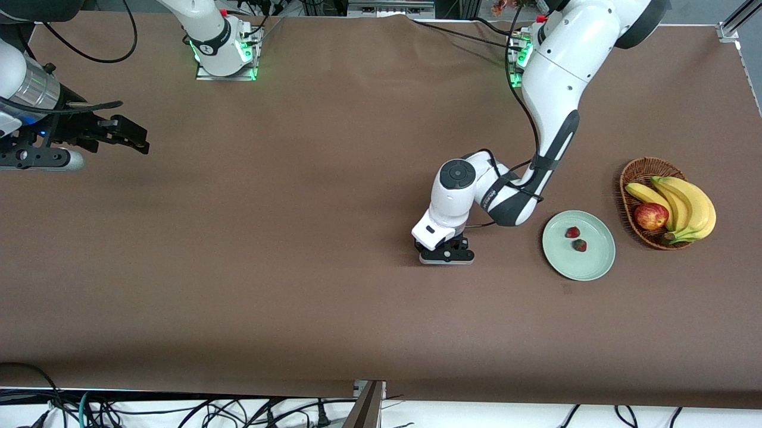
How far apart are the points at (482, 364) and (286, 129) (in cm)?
86.8
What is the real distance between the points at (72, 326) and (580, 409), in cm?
130.6
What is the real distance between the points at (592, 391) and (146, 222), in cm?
126.9
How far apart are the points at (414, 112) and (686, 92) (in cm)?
88.0
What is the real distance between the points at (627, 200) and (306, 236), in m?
0.912
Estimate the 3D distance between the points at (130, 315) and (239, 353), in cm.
30.7
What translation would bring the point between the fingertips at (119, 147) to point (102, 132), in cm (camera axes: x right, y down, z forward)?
3.4, -0.7, -9.0
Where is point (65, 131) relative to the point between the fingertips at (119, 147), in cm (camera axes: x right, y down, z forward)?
1.8, 0.0, -13.9
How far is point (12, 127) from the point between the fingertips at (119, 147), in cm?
19.4
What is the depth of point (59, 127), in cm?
53.2
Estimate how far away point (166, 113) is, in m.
1.216
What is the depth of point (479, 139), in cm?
118.5
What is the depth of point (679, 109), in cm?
122.3
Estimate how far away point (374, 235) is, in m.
1.089
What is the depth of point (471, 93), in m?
1.233
